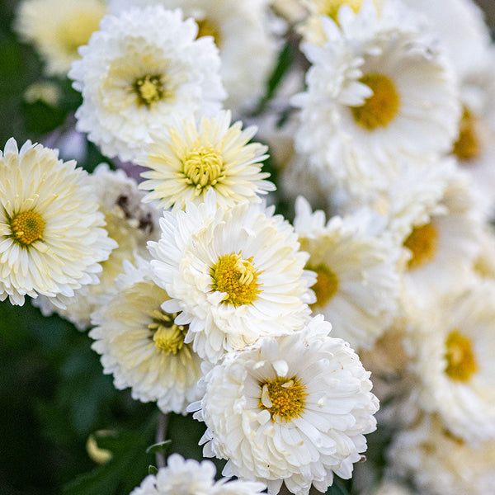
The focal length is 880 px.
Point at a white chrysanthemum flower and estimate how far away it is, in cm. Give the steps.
Pixel: (231, 275)
Edge pixels: (160, 222), (300, 326)
Size in the image = √((300 - 160)² + (326 - 222)²) = 174 px
Real size ≈ 4.1 cm
Depth = focal length × real size / size in the image = 880 × 4.1 / 174 = 20.7 cm
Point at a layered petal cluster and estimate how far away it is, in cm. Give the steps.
Pixel: (143, 77)
Edge pixels: (78, 129), (197, 33)
Size in the image = √((197 - 78)² + (129 - 33)²) = 153 px
Real size ≈ 4.0 cm
Depth = focal length × real size / size in the image = 880 × 4.0 / 153 = 23.0 cm
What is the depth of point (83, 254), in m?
0.213
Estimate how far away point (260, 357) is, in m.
0.199
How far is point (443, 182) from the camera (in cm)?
27.6
